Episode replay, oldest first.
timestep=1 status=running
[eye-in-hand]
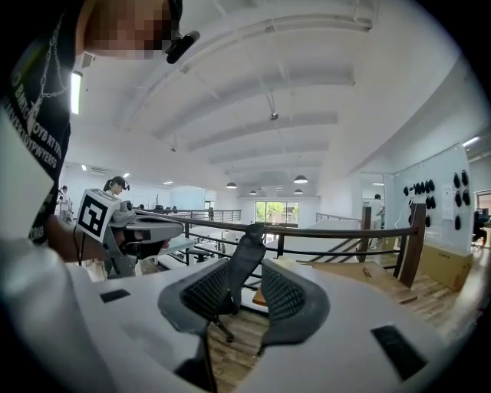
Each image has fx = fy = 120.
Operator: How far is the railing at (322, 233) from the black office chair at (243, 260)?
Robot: 0.76 m
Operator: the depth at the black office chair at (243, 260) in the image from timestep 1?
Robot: 0.93 m
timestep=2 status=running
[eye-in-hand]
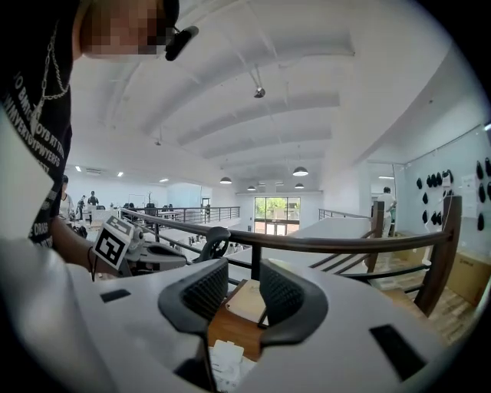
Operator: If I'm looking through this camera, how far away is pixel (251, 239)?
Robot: 0.71 m
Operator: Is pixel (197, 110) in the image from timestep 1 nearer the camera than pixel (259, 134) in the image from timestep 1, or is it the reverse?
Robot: pixel (197, 110) in the image from timestep 1
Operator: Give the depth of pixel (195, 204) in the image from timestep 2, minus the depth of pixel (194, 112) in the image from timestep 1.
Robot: 2.62 m
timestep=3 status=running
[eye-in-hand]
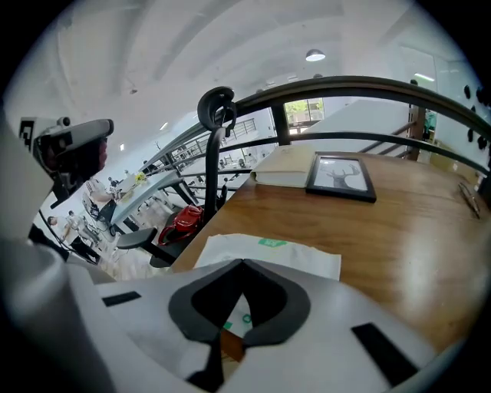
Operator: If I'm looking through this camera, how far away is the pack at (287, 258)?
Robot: 0.13 m
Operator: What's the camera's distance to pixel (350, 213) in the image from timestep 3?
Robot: 0.17 m
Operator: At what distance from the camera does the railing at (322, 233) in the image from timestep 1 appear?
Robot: 0.94 m
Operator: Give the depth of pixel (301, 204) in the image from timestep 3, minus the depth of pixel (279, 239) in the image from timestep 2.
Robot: -0.41 m
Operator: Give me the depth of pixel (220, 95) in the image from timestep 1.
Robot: 2.06 m
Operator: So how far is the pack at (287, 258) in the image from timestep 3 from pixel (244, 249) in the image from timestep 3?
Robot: 0.06 m
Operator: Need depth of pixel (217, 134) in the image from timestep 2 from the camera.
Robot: 3.76 m
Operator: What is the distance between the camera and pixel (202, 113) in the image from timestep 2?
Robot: 2.71 m
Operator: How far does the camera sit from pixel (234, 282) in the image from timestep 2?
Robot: 0.78 m
